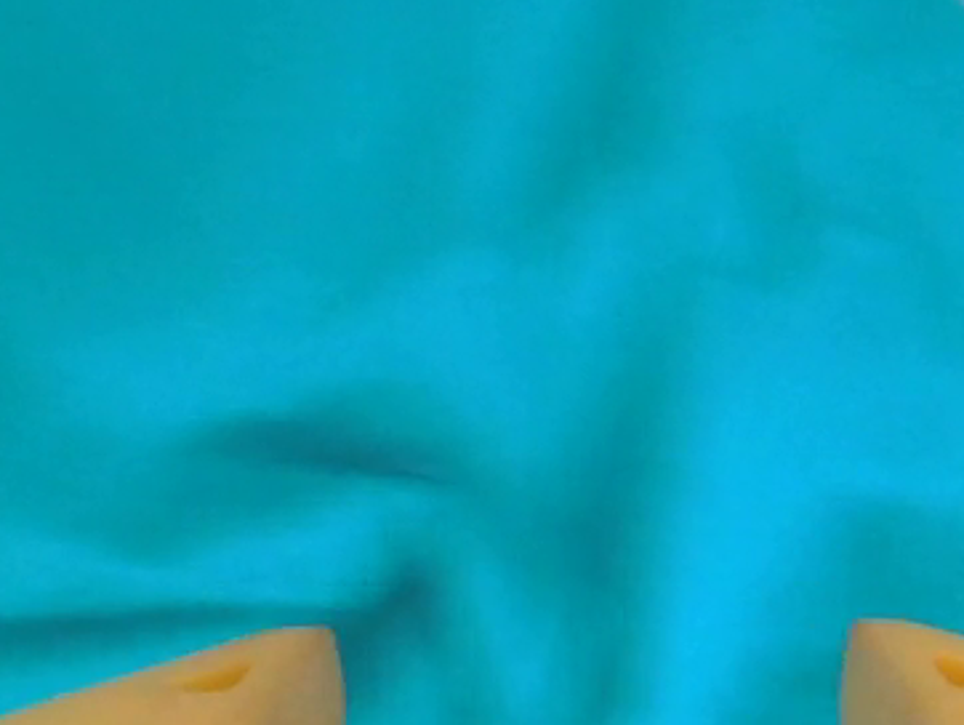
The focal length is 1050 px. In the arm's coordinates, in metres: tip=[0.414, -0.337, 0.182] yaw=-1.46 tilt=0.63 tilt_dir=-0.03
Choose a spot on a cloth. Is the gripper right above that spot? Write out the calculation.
Cloth: pixel (360, 142)
Going straight down, the gripper lands at: (520, 556)
Gap right in the picture: about -0.040 m
Gap up in the picture: about 0.099 m
Picture right, in the arm's axes = (cos(yaw), sin(yaw)) = (cos(-1.46), sin(-1.46)) = (0.111, -0.994)
Picture up, in the arm's axes = (-sin(yaw), cos(yaw)) = (0.994, 0.111)
Move = gap right * picture right + gap up * picture up = -0.040 * (0.111, -0.994) + 0.099 * (0.994, 0.111) = (0.094, 0.051) m
Target = tip + move = (0.414, -0.337) + (0.094, 0.051) = (0.508, -0.286) m
Length of the move = sqrt(0.094^2 + 0.051^2) = 0.107 m
Lined up (within 0.02 m)? 0.107 >= 0.02, so no
